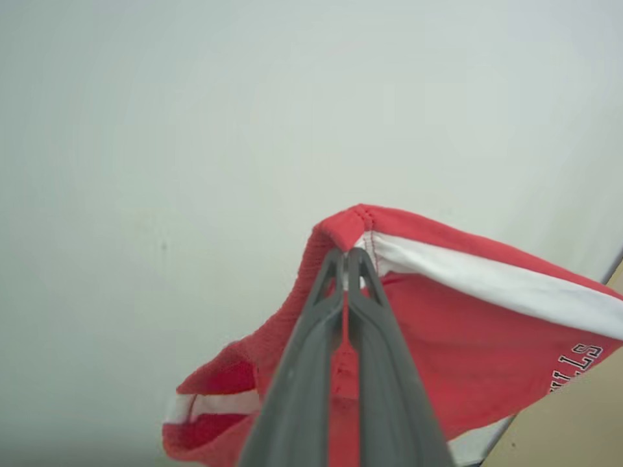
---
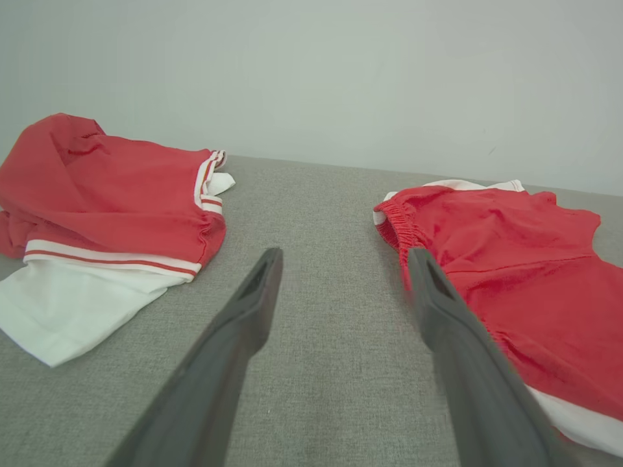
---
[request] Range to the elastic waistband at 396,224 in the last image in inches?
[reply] 10.4 inches
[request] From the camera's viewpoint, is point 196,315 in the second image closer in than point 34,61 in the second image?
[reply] yes
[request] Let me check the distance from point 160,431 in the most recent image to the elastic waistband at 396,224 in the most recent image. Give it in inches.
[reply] 9.1 inches
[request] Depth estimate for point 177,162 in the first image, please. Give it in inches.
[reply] 15.2 inches
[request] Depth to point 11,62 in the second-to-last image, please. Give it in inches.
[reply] 12.0 inches
